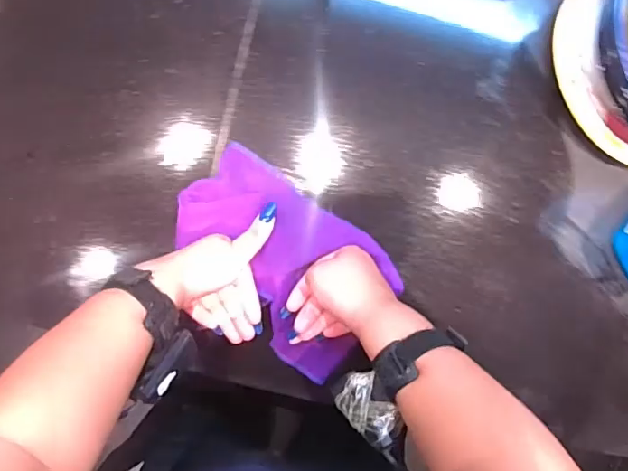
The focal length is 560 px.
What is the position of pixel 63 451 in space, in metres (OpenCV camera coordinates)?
(-0.146, 0.127, 0.285)

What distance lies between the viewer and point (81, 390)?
12.08 inches

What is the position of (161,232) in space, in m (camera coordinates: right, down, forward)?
(-0.149, -0.003, 0.532)

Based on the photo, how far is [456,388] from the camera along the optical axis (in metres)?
0.36

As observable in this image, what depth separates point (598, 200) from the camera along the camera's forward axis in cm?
52.6

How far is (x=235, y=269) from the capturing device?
18.52 inches

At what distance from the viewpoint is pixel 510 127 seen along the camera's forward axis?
1.747 ft

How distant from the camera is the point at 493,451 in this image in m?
0.32

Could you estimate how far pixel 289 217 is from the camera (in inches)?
19.74

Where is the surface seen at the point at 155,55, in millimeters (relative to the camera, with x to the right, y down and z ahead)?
(-155, -180, 516)

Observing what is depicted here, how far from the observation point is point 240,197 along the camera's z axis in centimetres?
49.6

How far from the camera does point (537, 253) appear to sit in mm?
529
